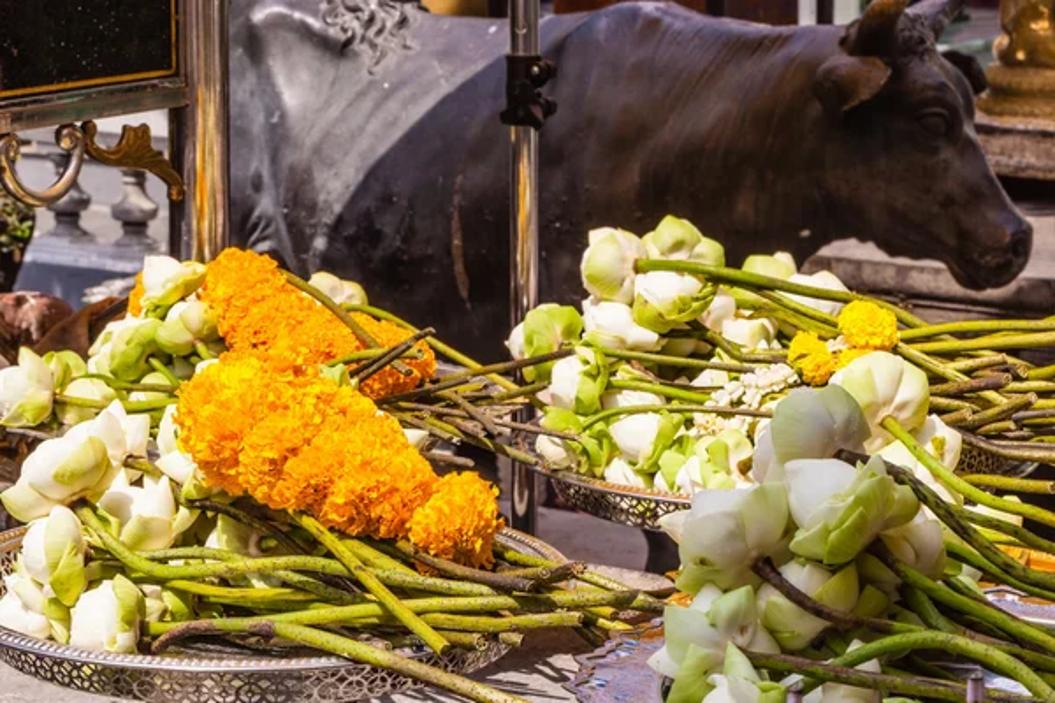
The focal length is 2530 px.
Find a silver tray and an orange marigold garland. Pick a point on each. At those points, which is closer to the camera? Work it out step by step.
Silver tray: at (674, 503), depth ≈ 204.9 cm
Orange marigold garland: at (327, 457), depth ≈ 181.0 cm
Compare the depths: 181.0 < 204.9
Closer to the camera: orange marigold garland
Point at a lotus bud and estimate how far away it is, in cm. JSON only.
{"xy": [843, 507], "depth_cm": 152.1}
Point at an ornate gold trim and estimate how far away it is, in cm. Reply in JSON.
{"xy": [136, 155], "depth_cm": 265.3}
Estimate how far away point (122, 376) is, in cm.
216.3
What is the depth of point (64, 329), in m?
2.41
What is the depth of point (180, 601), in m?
1.86
